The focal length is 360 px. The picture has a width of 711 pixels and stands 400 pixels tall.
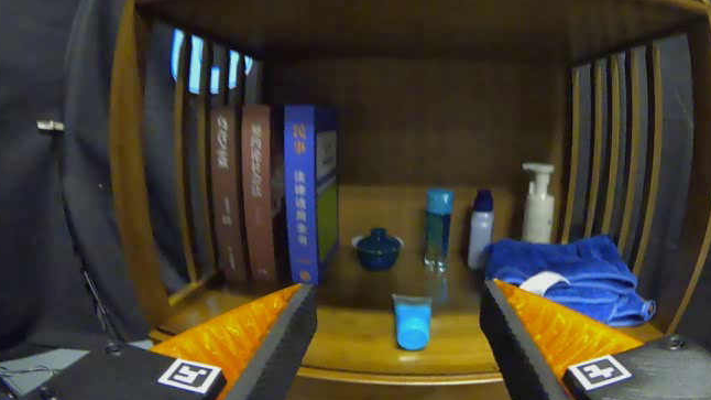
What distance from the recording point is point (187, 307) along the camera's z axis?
0.40 metres

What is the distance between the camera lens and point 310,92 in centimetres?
61.0

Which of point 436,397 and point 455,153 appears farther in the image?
point 455,153

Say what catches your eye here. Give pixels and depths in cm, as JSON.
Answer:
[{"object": "countertop", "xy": [354, 336], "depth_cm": 36.9}, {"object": "small light-blue tube", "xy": [412, 321], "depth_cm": 36.9}, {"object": "pump bottle", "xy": [537, 203], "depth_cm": 48.5}, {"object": "small dark-blue lidded bowl", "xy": [378, 249], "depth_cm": 52.4}, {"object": "folded blue towel", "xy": [570, 276], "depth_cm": 33.1}, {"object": "small white bottle", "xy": [480, 228], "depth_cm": 50.1}]

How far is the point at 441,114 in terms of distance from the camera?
57.7 centimetres

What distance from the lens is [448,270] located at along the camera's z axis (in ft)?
1.74

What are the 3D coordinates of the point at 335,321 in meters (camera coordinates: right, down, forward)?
(-0.027, 0.164, 0.402)

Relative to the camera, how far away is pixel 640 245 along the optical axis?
0.33 m

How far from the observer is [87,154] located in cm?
105.3

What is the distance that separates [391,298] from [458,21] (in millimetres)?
406

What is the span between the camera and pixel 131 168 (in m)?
0.32

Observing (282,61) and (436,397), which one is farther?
(282,61)

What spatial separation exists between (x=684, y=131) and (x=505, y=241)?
2.847ft

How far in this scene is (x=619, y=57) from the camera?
37.6 centimetres

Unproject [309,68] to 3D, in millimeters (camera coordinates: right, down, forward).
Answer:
(-87, -264, 601)

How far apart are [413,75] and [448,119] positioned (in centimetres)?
10.6

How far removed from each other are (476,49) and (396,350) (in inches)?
18.88
